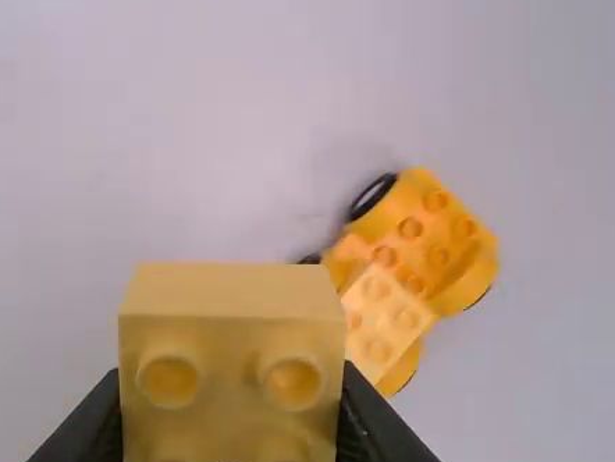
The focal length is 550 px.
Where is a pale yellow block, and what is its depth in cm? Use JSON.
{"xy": [233, 348], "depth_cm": 7.9}
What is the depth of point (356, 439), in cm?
7.0
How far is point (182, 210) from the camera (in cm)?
23.9
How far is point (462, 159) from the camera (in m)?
0.25
